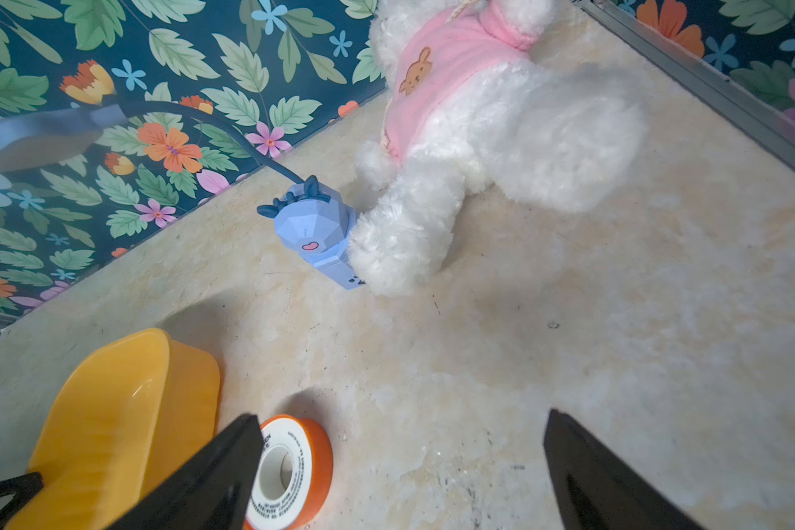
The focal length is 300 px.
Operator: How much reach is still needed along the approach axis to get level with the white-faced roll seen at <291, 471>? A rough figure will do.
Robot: approximately 0.08 m
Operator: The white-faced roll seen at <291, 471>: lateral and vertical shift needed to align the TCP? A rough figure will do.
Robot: left: 0.08 m; down: 0.15 m
